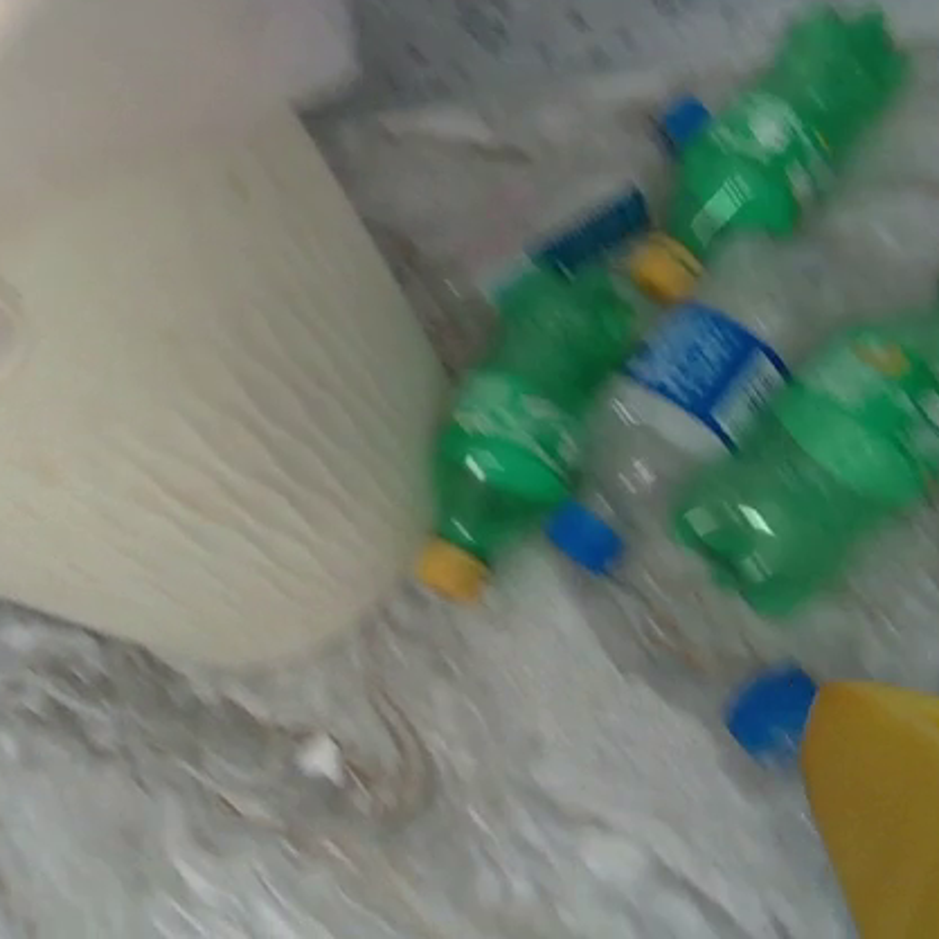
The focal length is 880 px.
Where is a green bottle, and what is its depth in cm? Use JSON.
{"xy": [888, 408], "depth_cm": 29.9}
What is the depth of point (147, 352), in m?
0.256
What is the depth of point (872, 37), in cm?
39.3
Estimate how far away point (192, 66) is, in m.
0.233
